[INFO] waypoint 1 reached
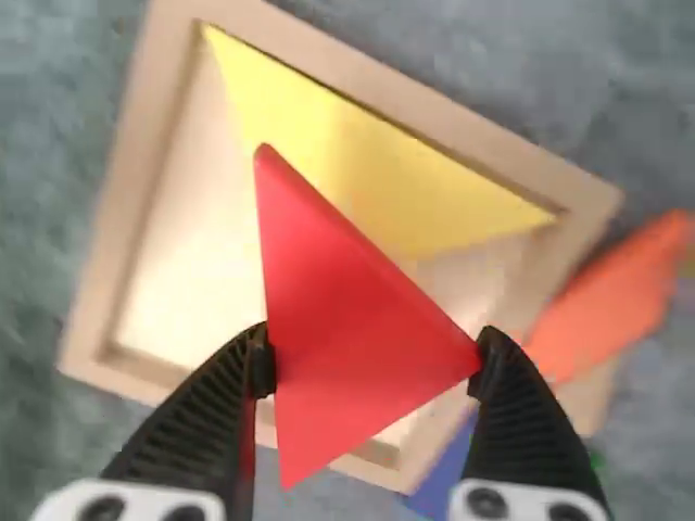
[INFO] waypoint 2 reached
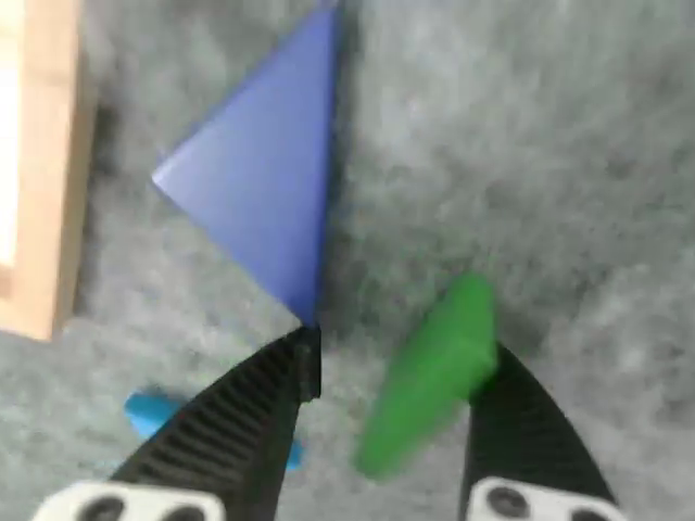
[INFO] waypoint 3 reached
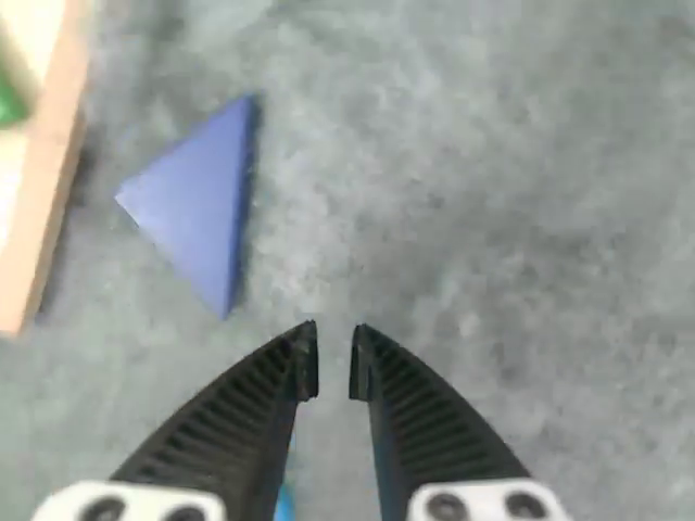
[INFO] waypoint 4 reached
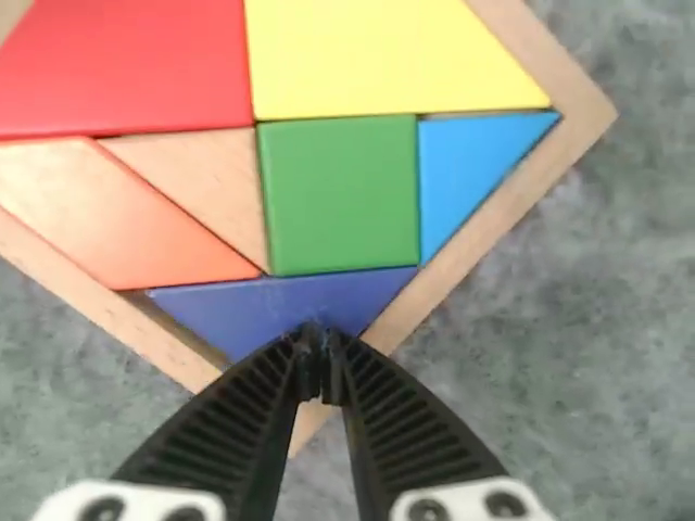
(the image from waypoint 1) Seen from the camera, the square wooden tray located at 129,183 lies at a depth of 12.7cm.
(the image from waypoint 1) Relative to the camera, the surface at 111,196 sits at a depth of 12.8cm.
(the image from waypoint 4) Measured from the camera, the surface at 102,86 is 10.4cm away.
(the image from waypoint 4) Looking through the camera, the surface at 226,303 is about 11.9cm away.
